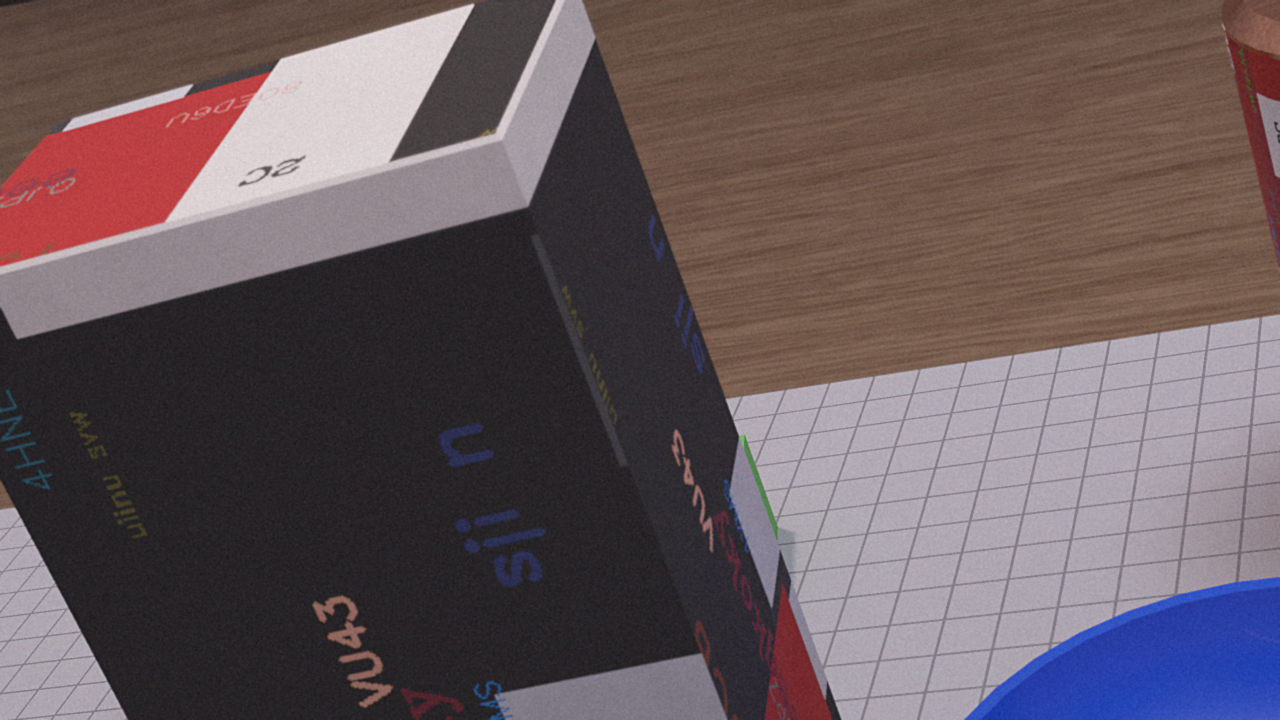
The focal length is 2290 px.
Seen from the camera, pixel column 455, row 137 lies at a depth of 317 mm.
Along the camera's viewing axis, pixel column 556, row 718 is 360 mm out.
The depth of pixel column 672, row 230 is 2883 mm.
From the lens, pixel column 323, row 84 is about 360 mm away.
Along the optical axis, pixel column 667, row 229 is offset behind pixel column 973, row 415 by 2352 mm.
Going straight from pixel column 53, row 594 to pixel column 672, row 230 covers 2286 mm.
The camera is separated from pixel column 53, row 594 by 617 mm.
